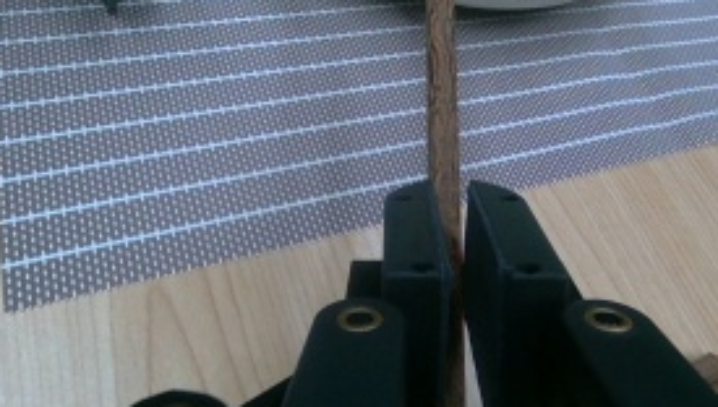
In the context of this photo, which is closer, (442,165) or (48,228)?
(442,165)

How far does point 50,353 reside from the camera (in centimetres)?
13.6

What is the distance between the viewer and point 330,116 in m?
0.185

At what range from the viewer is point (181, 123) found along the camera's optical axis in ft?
0.572

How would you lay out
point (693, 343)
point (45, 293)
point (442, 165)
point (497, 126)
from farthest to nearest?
1. point (497, 126)
2. point (693, 343)
3. point (45, 293)
4. point (442, 165)

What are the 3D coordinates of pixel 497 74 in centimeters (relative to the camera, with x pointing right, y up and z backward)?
(5.2, 4.8, -20.8)

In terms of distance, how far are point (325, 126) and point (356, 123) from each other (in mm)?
10

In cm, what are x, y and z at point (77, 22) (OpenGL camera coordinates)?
(-9.1, 5.9, -18.8)

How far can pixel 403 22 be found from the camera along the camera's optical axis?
21.4 centimetres

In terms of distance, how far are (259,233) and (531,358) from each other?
98mm

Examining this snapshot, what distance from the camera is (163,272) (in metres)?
0.149

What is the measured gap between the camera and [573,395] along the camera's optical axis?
2.70 inches

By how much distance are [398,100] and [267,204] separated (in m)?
0.060

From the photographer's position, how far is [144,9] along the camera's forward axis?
19.6 cm

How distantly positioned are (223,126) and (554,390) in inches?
5.16

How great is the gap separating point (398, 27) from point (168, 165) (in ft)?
0.326

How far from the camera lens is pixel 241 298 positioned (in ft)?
0.490

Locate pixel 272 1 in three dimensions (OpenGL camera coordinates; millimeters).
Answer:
(-31, 74, -208)

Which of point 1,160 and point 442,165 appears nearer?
point 442,165

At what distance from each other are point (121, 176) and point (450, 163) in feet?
0.325

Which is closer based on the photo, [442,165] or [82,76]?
[442,165]

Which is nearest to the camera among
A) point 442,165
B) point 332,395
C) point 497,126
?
point 332,395

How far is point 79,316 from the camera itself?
0.463 feet
